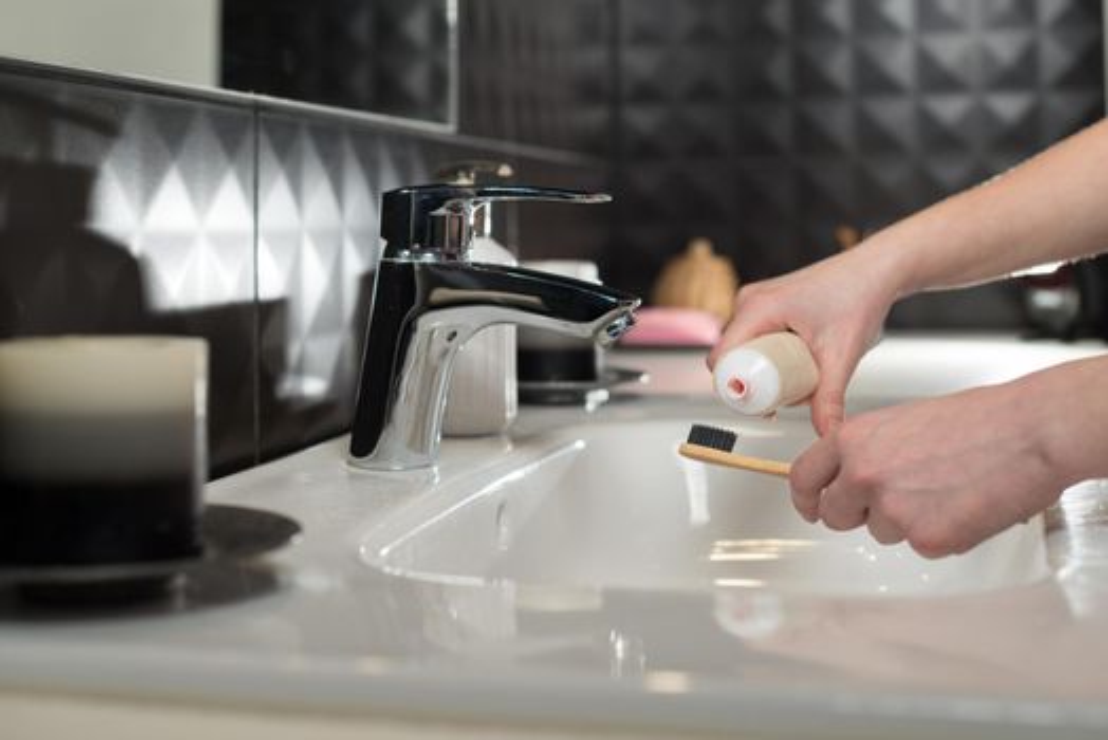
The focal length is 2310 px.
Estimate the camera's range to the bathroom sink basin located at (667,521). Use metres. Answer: Approx. 1.33 metres
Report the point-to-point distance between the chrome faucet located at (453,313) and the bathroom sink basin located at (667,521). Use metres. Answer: Approx. 0.26 metres
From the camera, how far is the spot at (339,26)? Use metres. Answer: Approx. 1.39 metres
